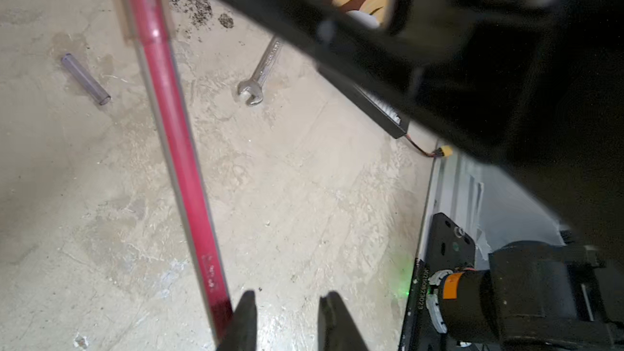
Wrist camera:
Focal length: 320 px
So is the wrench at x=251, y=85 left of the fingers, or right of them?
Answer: For alignment with the wrench at x=251, y=85, the direction of travel is left.
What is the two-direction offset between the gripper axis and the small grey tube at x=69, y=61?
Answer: Aligning the claw with the small grey tube at x=69, y=61 in the gripper's frame takes 17.9 centimeters to the left and 1.6 centimeters up.
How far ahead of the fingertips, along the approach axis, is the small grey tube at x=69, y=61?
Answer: In the pointing direction, the distance still to close between the jaws and the small grey tube at x=69, y=61 is 19.5 centimeters.
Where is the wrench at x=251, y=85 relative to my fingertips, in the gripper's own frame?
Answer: In the end effector's own frame, reaching the wrench at x=251, y=85 takes a move of 4.0 centimeters to the left, 3.0 centimeters down and 26.7 centimeters forward.
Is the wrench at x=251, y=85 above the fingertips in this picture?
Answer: Yes.
